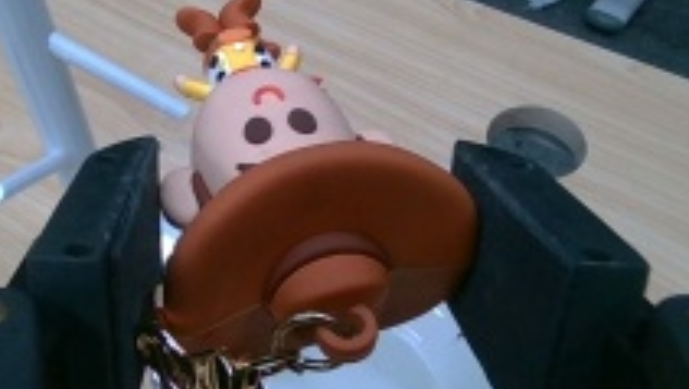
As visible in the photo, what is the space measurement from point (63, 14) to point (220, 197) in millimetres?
412

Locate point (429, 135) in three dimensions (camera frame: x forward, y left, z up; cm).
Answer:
(38.6, -4.4, 3.2)

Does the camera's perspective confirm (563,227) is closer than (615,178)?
Yes

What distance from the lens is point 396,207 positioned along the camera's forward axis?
8.8cm

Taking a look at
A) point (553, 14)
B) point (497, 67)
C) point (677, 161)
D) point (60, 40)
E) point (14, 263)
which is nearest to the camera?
point (60, 40)

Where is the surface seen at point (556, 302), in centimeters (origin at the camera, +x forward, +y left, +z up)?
(7.9, -2.2, -1.1)

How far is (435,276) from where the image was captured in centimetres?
9.6

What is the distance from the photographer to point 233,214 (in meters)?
0.081

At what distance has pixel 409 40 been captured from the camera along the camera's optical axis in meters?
0.429

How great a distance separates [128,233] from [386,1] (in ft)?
1.290

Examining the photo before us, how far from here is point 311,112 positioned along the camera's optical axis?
0.321ft

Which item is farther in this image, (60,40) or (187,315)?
(60,40)

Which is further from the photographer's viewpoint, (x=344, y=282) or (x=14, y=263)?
(x=14, y=263)

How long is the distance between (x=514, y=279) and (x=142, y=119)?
33.4cm

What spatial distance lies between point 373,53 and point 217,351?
1.143 ft

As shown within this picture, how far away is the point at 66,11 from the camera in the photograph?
440mm

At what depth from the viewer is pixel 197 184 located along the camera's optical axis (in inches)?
4.02

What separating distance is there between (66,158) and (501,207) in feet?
0.707

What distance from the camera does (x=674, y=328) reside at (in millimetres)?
71

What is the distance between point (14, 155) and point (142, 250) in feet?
1.067

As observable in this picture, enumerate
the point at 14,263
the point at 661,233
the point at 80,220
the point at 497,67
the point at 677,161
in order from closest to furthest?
the point at 80,220 → the point at 14,263 → the point at 661,233 → the point at 677,161 → the point at 497,67

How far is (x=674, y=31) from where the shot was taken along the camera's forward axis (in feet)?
4.543

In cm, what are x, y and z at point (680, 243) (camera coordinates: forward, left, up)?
(35.3, -15.4, -2.2)
